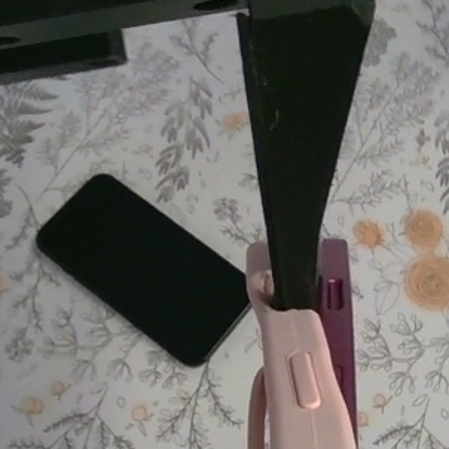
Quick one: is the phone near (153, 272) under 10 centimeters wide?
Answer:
Yes.
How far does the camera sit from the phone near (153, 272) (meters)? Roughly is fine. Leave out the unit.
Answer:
0.43
